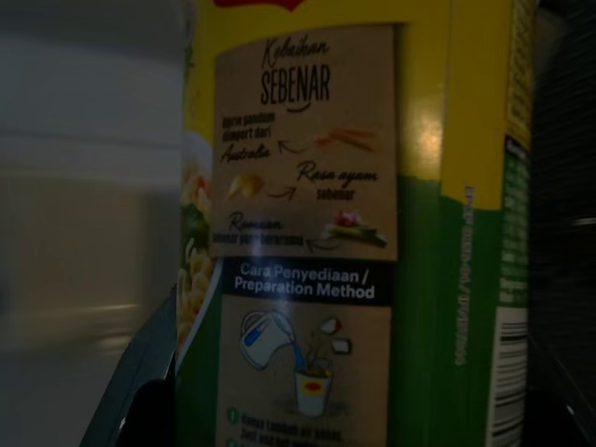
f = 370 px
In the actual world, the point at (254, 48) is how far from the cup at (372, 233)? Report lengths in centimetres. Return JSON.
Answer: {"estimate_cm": 3.7}
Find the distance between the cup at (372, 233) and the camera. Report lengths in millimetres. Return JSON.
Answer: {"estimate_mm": 60}
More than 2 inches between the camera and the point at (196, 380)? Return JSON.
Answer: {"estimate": true}
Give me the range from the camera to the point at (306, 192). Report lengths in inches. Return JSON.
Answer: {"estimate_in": 2.4}
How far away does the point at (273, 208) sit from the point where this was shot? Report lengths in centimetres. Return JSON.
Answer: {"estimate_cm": 6.2}
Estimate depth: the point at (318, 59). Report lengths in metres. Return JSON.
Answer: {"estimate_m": 0.060}
